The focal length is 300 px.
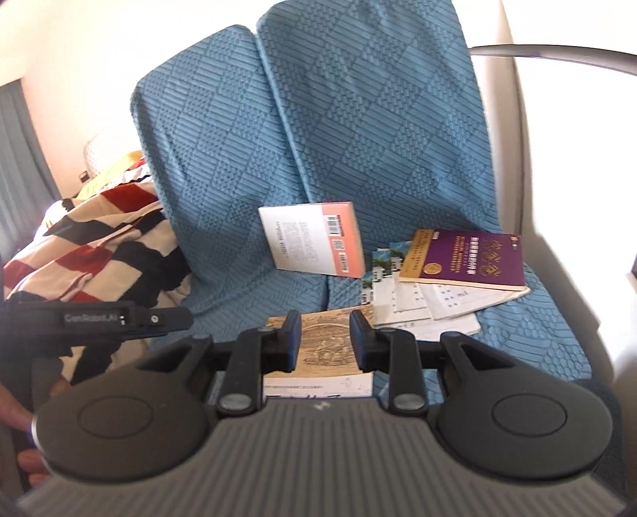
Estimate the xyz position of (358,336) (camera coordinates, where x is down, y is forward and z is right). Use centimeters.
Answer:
(3.2, 10.3, 1.3)

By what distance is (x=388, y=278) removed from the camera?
0.508 m

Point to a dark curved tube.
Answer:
(557, 56)

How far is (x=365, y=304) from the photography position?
483mm

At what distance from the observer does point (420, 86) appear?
1.323 feet

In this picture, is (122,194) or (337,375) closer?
(337,375)

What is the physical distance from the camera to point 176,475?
35 mm

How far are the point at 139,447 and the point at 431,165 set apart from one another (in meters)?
0.505

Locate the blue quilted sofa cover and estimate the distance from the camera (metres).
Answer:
(239, 159), 0.539 metres

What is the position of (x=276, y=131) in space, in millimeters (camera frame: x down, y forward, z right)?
(-205, 491, -81)

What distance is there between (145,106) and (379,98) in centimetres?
47.9

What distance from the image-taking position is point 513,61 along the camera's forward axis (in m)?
0.381

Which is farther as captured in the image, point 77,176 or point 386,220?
point 77,176

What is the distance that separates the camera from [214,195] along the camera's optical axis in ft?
1.922

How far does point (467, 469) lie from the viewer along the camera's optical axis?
36mm

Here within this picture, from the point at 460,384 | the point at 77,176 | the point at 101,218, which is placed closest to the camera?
the point at 460,384

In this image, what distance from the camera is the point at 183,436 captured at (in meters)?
0.043

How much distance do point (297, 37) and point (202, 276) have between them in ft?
1.811

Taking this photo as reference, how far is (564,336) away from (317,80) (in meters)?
0.539
